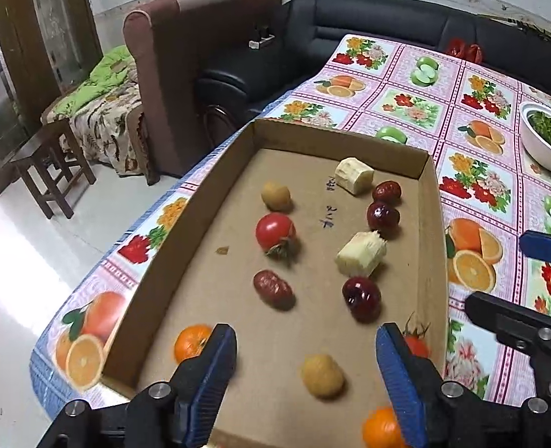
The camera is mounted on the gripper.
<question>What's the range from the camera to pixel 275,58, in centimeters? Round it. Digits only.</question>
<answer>134</answer>
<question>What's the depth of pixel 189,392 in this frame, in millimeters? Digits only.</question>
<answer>76</answer>
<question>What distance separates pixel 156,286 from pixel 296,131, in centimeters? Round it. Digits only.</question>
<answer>22</answer>
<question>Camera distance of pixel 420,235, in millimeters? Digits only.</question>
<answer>262</answer>
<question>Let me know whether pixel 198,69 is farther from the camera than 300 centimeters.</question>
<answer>no</answer>
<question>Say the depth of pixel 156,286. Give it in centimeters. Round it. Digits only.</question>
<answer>22</answer>
